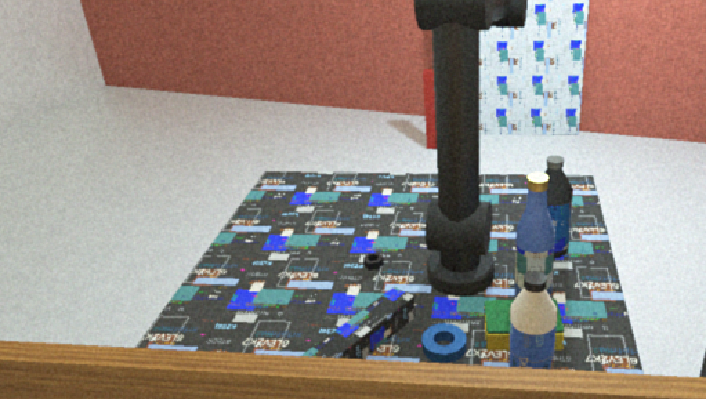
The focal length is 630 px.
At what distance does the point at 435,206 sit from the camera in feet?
3.36

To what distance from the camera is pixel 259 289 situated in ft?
3.72

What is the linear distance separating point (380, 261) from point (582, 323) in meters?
0.37

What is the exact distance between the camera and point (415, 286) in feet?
3.57

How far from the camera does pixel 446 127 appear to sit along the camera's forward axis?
0.93 metres

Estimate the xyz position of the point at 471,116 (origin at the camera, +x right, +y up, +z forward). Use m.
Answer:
(0.178, 0.124, 0.921)

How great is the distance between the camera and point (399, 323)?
3.252 feet

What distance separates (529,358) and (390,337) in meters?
0.24

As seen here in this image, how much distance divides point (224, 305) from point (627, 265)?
5.444 feet

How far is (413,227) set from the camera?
1.26m

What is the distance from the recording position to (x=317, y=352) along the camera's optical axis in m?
0.91

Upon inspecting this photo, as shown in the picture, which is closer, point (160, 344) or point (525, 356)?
point (525, 356)

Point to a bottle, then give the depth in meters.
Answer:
[532, 325], 0.797 meters

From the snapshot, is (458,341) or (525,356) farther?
(458,341)

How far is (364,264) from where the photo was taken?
1157 millimetres

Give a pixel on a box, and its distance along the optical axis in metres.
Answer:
(368, 327), 0.946 metres

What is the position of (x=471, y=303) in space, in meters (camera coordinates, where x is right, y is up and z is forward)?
(0.198, -0.173, 1.033)

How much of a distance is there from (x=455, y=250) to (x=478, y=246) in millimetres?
45

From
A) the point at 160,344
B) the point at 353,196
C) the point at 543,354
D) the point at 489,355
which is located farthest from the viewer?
the point at 353,196
